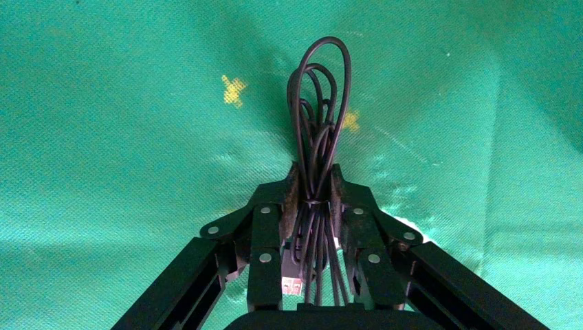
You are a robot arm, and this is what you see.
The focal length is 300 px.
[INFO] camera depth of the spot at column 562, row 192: 19.0cm
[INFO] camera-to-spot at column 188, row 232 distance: 15.8cm
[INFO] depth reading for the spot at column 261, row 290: 7.4cm
